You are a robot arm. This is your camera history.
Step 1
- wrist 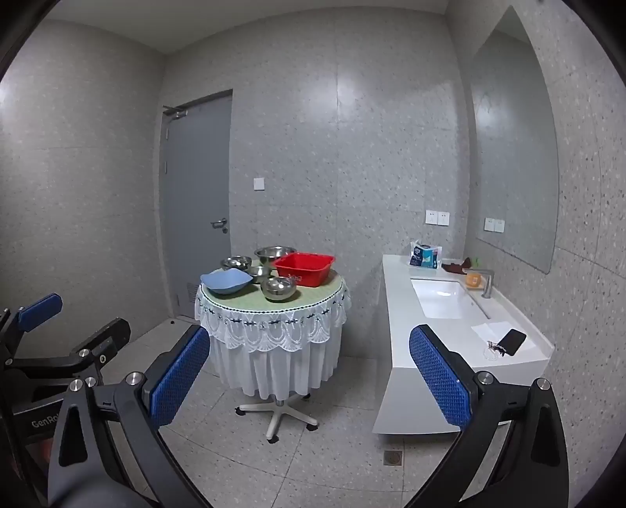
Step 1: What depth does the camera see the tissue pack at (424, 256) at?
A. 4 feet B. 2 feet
A

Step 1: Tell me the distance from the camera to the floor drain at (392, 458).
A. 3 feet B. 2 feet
A

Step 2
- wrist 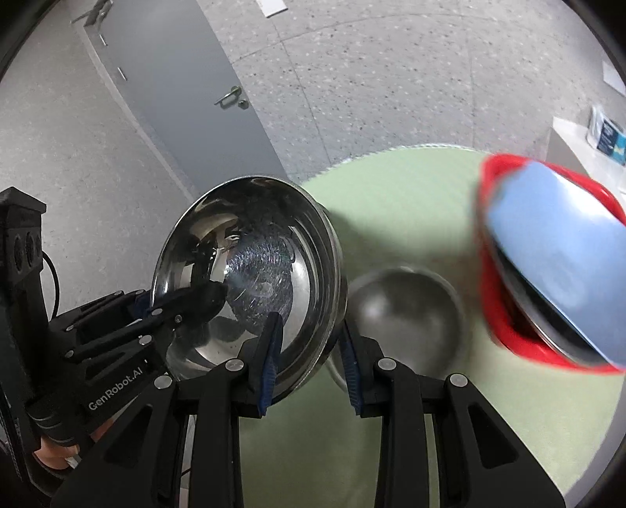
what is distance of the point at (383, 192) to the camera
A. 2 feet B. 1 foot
B

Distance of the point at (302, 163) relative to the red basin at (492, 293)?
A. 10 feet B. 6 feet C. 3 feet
C

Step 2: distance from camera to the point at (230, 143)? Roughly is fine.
4 feet

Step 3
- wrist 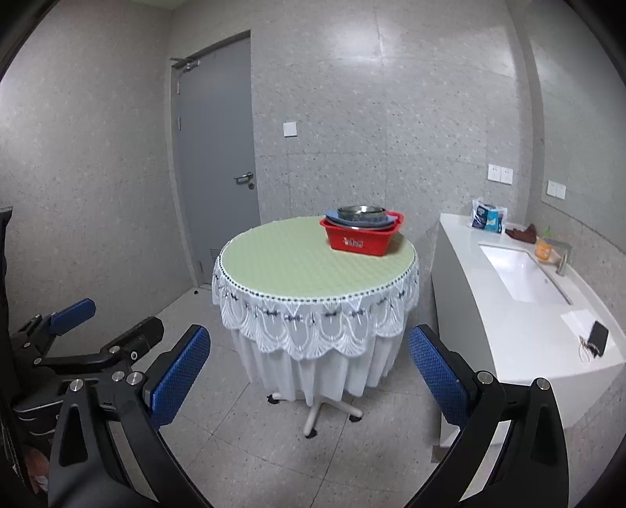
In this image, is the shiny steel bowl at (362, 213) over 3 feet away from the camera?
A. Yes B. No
B

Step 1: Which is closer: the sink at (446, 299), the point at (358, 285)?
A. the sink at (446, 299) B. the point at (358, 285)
A

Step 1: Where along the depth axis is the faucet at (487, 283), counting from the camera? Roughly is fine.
3 feet

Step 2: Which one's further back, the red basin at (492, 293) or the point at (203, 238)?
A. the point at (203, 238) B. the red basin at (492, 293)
A

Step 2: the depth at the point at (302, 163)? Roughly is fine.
3 feet

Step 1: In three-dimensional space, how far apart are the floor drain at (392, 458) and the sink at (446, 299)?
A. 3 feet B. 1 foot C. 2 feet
A

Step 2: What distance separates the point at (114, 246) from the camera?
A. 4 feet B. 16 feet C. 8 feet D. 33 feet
A

